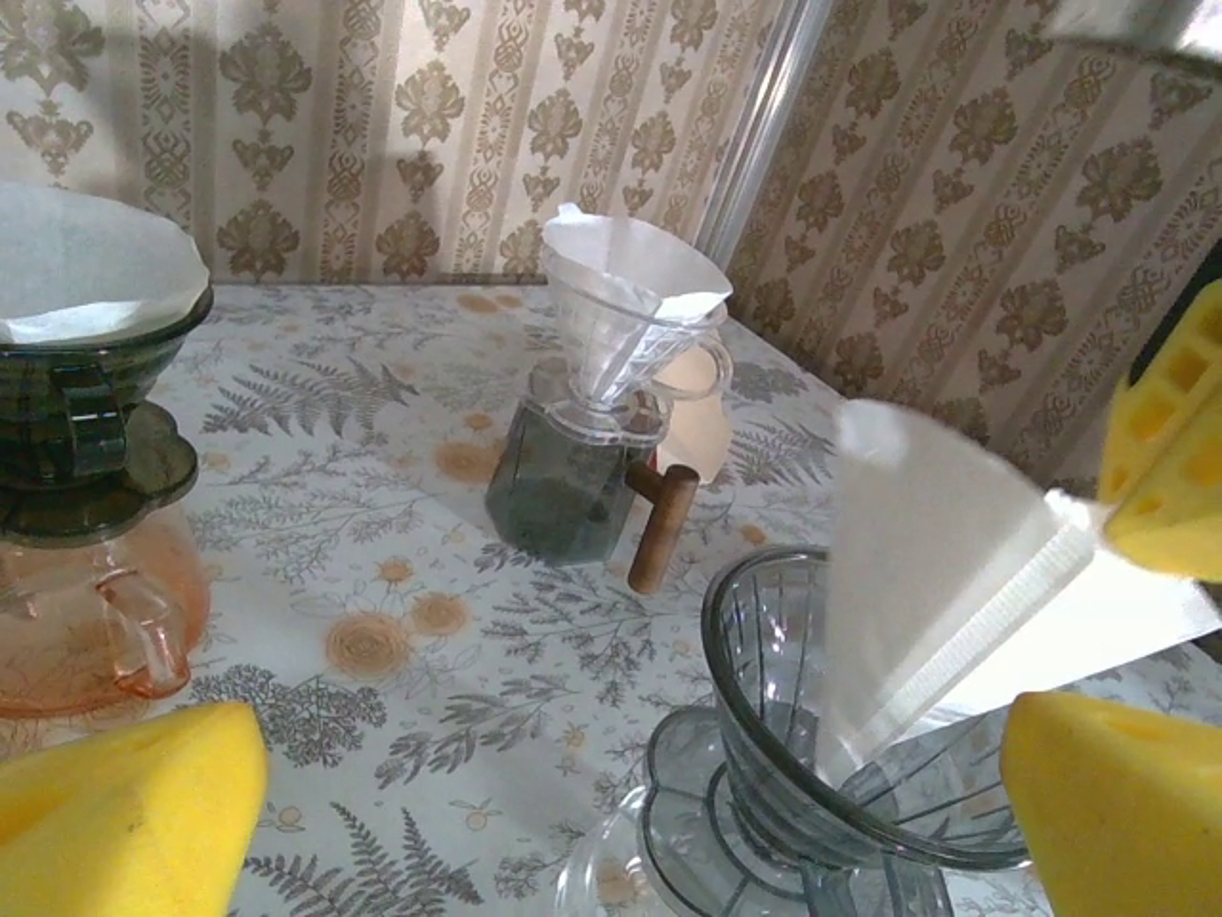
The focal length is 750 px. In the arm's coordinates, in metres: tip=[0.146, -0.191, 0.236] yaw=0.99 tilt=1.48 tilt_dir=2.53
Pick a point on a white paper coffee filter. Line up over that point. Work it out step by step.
White paper coffee filter: pixel (96, 268)
Spot straight below the gripper: below the picture
Offset right in the picture ≈ -0.180 m
Offset up in the picture ≈ 0.196 m
Picture right, in the arm's axes = (cos(yaw), sin(yaw)) = (cos(0.99), sin(0.99)) = (0.549, 0.836)
Picture up, in the arm's axes = (-sin(yaw), cos(yaw)) = (-0.836, 0.549)
Move = offset right × picture right + offset up × picture up = -0.180 × (0.549, 0.836) + 0.196 × (-0.836, 0.549) = (-0.263, -0.043) m
Goal = tip + move = (0.146, -0.191) + (-0.263, -0.043) = (-0.117, -0.234) m
Length of the move = √((-0.263)² + (-0.043)²) = 0.266 m
Already lined up (within 0.02 m)? 0.266 ≥ 0.02, so no
